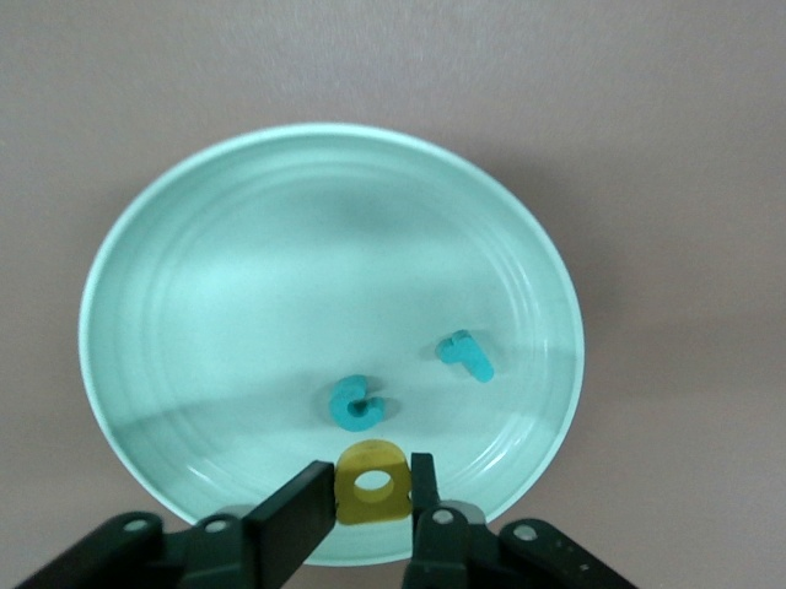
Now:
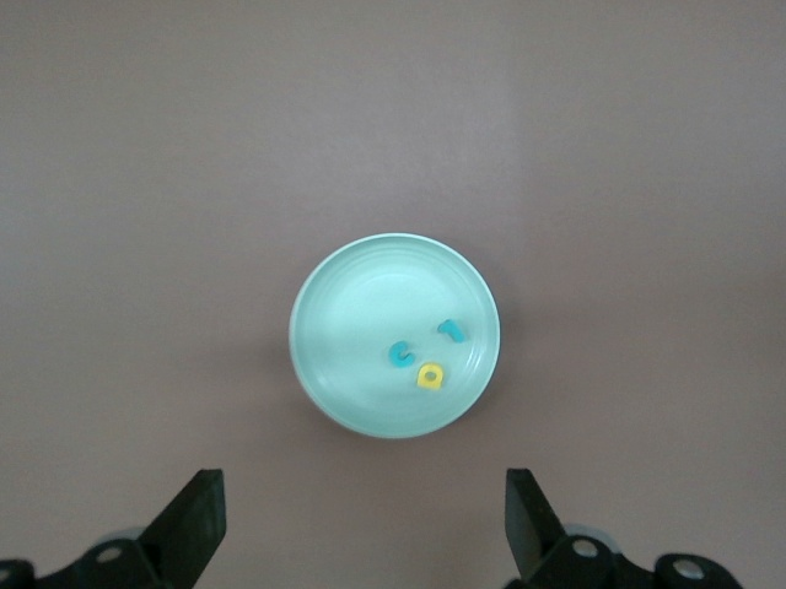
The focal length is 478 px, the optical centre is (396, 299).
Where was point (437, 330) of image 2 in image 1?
[436, 355]
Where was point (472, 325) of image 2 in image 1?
[514, 346]
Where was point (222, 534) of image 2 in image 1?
on the gripper
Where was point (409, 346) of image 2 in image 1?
[374, 385]
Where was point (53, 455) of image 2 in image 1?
out of view
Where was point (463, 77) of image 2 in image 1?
out of view
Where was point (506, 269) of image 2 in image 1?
[603, 218]
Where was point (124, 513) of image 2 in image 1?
out of view
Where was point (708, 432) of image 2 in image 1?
out of view
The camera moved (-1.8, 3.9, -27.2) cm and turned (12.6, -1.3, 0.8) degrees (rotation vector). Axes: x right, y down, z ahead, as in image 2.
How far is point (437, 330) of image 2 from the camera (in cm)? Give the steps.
In image 1: (436, 355)
Lens distortion: small
Corrected for the turn = (436, 355) rotated by (-12.6, 1.3, -0.8) degrees = (451, 466)
Shift in y = 466 − 330 = 136 px
Pixels from centre = 466 − 299 = 167 px
Depth = (focal length × move down − pixels from centre × move ahead) / shift = (478 × 3.9 − 167 × (-27.2)) / 136 = (1864.2 − (-4542.4)) / 136 = 6406.6 / 136 = 47.1 cm
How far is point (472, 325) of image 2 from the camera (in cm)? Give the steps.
In image 1: (514, 346)
Lens distortion: small
Corrected for the turn = (514, 346) rotated by (-12.6, 1.3, -0.8) degrees = (533, 455)
Shift in y = 455 − 325 = 130 px
Pixels from centre = 455 − 299 = 156 px
Depth = (focal length × move down − pixels from centre × move ahead) / shift = (478 × 3.9 − 156 × (-27.2)) / 130 = (1864.2 − (-4243.2)) / 130 = 6107.4 / 130 = 47.0 cm
